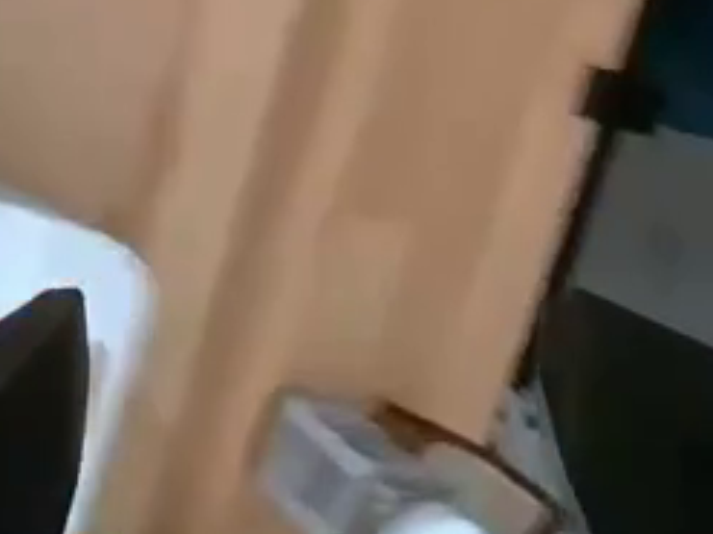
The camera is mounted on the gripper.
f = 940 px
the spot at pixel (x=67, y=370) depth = 3.7in
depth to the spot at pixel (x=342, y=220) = 16.3in
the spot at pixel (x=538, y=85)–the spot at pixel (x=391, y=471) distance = 7.7in
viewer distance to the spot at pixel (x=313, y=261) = 16.2in
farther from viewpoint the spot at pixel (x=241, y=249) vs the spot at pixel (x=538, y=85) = the spot at pixel (x=538, y=85)
